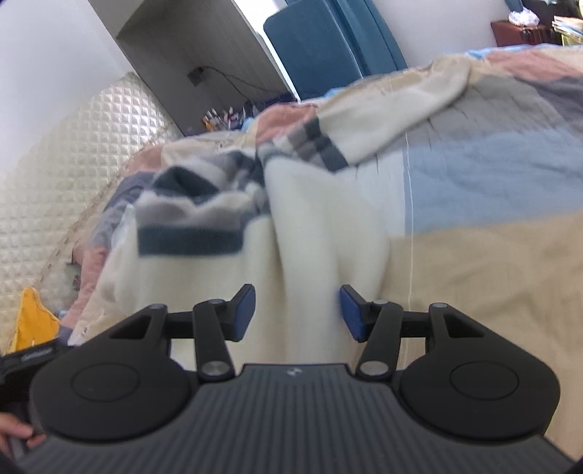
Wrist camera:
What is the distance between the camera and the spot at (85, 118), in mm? Looks like 816 mm.
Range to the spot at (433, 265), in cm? That's 22.5 cm.
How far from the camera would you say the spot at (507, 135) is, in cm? The depth is 27.0 cm.
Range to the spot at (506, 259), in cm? 18.4 cm, roughly.
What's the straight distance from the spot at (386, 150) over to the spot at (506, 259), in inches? My estimate is 10.2 in.
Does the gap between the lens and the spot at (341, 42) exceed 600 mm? Yes.
